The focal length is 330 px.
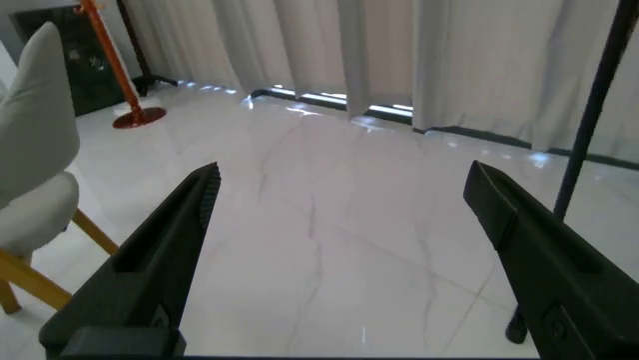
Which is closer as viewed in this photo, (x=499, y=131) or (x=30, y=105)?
(x=30, y=105)

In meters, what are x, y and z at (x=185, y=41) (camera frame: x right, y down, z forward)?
(-1.145, -1.215, 2.766)

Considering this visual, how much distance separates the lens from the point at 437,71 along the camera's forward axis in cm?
158.2

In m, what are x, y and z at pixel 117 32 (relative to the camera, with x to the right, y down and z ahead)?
(-1.770, -1.324, 2.818)

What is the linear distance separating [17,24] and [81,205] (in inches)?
66.93

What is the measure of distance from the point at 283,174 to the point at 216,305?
713mm

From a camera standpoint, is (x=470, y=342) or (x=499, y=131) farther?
(x=499, y=131)

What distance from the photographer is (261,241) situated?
116.7 cm

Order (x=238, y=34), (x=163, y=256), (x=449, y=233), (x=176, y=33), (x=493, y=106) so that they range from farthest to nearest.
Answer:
(x=176, y=33) > (x=238, y=34) > (x=493, y=106) > (x=449, y=233) > (x=163, y=256)

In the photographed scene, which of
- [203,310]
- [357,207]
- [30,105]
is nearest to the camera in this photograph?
[30,105]

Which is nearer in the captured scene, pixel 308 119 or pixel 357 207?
pixel 357 207

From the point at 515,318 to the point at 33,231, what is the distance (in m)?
1.063

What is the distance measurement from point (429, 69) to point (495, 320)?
3.822 ft

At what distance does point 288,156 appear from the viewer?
1663mm

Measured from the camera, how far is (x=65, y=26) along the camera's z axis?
7.895 feet

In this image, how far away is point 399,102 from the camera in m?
1.823

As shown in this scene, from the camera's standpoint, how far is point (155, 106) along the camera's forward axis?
261.0 centimetres

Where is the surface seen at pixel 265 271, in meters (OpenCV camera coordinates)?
(-0.171, 0.286, 1.047)

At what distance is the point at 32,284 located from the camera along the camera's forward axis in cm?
60.7

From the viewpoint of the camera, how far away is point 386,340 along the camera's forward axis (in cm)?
81.5

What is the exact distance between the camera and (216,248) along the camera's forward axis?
1157mm

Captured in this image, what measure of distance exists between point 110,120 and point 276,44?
55.50 inches

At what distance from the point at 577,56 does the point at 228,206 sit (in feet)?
4.944
